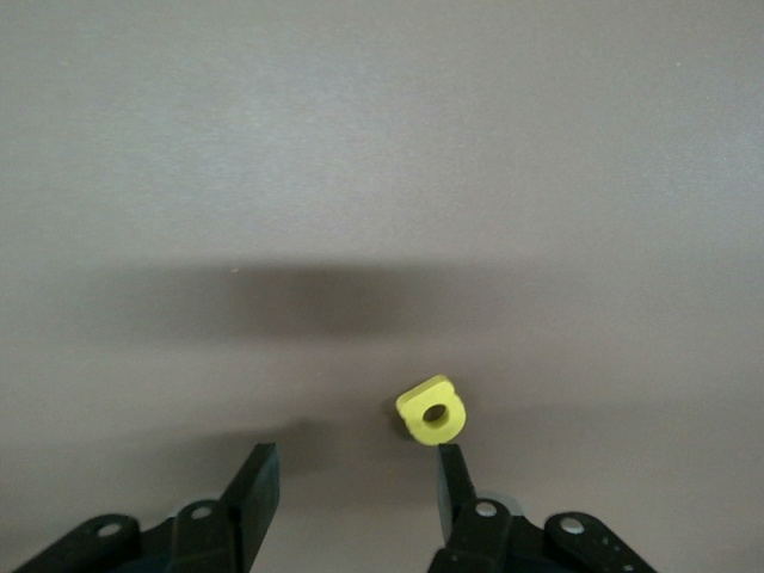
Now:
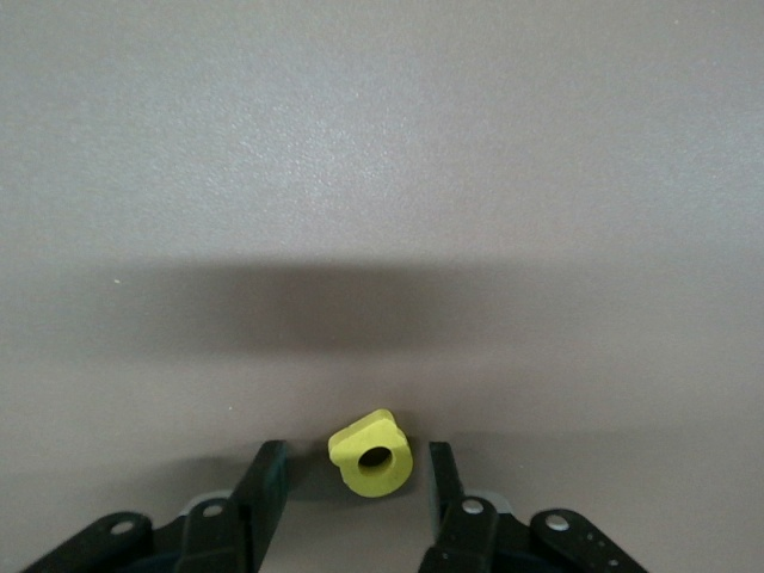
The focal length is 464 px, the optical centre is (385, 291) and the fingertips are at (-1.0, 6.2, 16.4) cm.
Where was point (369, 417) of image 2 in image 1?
[430, 380]
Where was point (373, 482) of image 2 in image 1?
[434, 433]
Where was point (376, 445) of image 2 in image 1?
[437, 403]
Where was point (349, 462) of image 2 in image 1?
[415, 416]
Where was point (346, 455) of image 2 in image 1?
[413, 411]
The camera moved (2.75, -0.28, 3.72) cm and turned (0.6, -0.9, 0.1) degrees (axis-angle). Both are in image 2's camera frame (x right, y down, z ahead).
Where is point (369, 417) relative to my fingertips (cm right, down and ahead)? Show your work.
In image 1: (430, 380)
Lens distortion: small
Corrected for the turn = (430, 380) rotated by (-0.6, 0.9, -0.1) degrees = (438, 385)
Parallax in x = 438 - 369 = 69 px
Pixels from centre = 438 - 385 = 53 px
Depth = (focal length * move right - pixels from centre * move ahead) / parallax = (464 * 2.75 - 53 * 3.72) / 69 = (1276 - 197.16) / 69 = 1078.84 / 69 = 15.6 cm
Right of the camera = (x - centre x) * depth / focal length = (369 - 385) * 15.6 / 464 = -0.5 cm
Down from the camera = (y - centre y) * depth / focal length = (417 - 291) * 15.6 / 464 = 4.2 cm
From the fingertips = (right, down, depth) - fingertips = (-0.5, 4.2, 15.6) - (-1.0, 6.2, 16.4) = (0.5, -2.0, -0.8) cm
Would closing now pinch that exact spot? no
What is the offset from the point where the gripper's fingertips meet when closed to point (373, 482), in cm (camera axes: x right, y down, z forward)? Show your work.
In image 1: (434, 433)
Lens distortion: small
Corrected for the turn = (434, 433) rotated by (-0.6, 0.9, -0.1) degrees = (442, 438)
Parallax in x = 442 - 373 = 69 px
Pixels from centre = 442 - 385 = 57 px
Depth = (focal length * move right - pixels from centre * move ahead) / parallax = (464 * 2.75 - 57 * 3.72) / 69 = (1276 - 212.04) / 69 = 1063.96 / 69 = 15.4 cm
Right of the camera = (x - centre x) * depth / focal length = (373 - 385) * 15.4 / 464 = -0.4 cm
Down from the camera = (y - centre y) * depth / focal length = (482 - 291) * 15.4 / 464 = 6.3 cm
From the fingertips = (right, down, depth) - fingertips = (-0.4, 6.3, 15.4) - (-1.0, 6.2, 16.4) = (0.6, 0.1, -1.0) cm
Would closing now pinch that exact spot? yes
